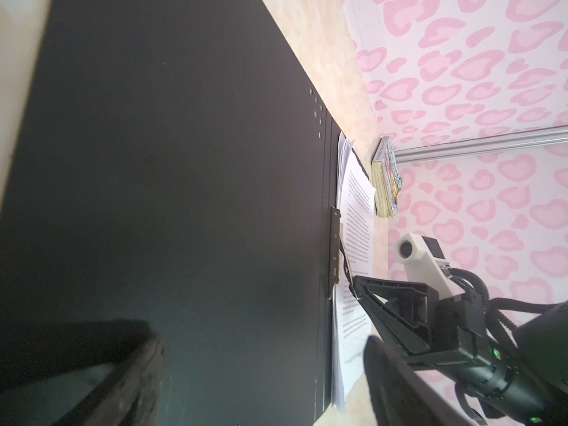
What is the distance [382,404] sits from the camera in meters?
0.082

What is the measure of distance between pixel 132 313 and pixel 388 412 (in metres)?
0.095

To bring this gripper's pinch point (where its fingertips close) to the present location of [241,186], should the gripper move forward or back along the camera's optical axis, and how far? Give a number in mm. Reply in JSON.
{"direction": "forward", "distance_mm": 52}

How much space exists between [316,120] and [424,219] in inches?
26.39

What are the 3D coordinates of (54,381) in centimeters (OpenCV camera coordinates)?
(-7.0, 4.8, 6.5)

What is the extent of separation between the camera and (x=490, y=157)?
74.4 centimetres

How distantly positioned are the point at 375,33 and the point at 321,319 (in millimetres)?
461

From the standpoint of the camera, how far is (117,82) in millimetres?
83

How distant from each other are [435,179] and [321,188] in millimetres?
684

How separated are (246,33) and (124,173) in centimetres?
12.2

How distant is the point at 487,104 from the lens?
0.608m

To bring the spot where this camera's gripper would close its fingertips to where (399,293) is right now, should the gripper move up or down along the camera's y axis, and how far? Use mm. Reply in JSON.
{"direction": "down", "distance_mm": 30}

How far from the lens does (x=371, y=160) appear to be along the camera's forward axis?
0.543m

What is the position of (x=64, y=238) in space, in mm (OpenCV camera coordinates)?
(-69, 7, 68)

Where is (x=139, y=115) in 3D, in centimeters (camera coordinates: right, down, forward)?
(-5.8, -3.6, 9.0)

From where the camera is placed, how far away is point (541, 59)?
19.39 inches

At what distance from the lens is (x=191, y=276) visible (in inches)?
4.36

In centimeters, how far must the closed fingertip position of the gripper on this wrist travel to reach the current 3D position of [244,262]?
5.8

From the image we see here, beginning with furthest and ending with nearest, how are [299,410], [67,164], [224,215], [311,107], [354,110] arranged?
[354,110], [311,107], [299,410], [224,215], [67,164]

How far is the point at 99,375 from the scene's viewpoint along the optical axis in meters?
0.076

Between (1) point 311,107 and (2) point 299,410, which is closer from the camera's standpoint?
(2) point 299,410

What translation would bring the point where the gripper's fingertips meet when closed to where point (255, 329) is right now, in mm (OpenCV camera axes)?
(-9, 20, 62)

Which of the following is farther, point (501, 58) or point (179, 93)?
point (501, 58)

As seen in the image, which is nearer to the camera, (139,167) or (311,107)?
(139,167)

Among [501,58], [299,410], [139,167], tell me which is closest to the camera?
[139,167]

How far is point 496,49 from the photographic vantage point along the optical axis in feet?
1.557

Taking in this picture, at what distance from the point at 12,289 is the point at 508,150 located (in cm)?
98.1
